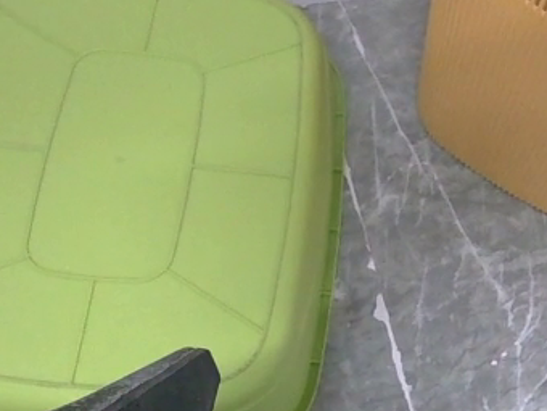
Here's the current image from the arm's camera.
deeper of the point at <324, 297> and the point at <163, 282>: point at <324, 297>
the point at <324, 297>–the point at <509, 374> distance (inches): 6
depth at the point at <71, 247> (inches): 18
